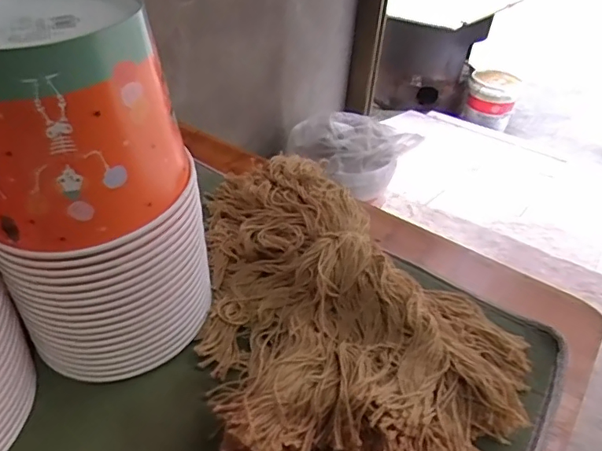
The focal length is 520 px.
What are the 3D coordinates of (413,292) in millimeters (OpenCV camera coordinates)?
(95, 57, 453)

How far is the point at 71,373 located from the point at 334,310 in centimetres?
22.9

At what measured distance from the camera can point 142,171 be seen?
0.34m

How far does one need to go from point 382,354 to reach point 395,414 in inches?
2.02

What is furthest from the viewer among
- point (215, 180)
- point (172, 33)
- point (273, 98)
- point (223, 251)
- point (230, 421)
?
point (273, 98)

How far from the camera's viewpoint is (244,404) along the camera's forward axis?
38.7 centimetres

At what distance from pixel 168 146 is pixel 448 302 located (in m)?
0.31

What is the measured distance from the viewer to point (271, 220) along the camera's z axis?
1.633 feet

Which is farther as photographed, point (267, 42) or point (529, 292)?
point (267, 42)

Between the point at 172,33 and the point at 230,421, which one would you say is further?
the point at 172,33

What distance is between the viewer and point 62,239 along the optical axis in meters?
0.33

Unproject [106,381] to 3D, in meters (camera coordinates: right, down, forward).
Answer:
(-0.164, 0.131, 0.430)

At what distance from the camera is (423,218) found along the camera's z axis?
5.896 ft

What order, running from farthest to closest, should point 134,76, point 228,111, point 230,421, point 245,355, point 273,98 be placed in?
point 273,98 → point 228,111 → point 245,355 → point 230,421 → point 134,76

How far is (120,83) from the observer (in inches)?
11.96

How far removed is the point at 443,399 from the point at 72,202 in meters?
0.31

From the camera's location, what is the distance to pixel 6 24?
0.32 metres

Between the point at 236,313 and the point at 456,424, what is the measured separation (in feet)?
0.65

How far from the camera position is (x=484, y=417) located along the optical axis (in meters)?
0.41

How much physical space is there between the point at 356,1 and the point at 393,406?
1.41m

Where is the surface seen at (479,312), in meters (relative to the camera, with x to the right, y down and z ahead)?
(0.168, 0.081, 0.505)

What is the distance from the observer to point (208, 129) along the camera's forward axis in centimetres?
120.7

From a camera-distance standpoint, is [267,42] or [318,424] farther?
[267,42]
